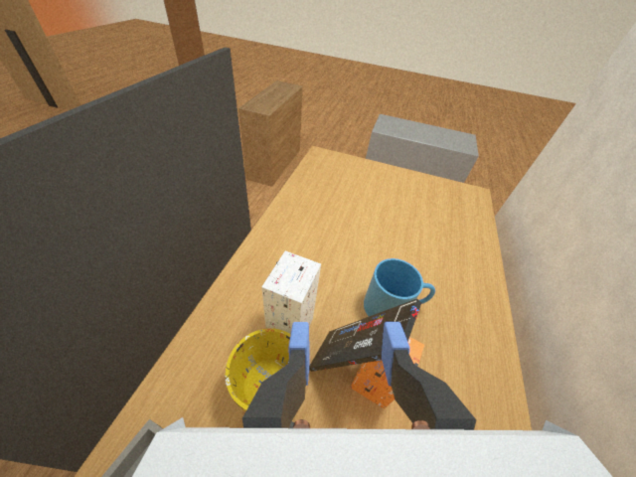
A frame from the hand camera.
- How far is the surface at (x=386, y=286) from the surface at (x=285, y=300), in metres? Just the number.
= 0.297
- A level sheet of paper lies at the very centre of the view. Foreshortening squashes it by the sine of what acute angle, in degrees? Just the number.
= 46
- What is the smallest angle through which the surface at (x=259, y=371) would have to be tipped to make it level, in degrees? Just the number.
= 0
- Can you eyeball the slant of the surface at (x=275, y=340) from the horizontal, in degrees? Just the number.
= 84
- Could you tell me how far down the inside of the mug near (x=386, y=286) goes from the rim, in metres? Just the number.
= 0.102
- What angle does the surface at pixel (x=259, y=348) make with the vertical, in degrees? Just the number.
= 10
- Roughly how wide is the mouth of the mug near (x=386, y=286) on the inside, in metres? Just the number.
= 0.085
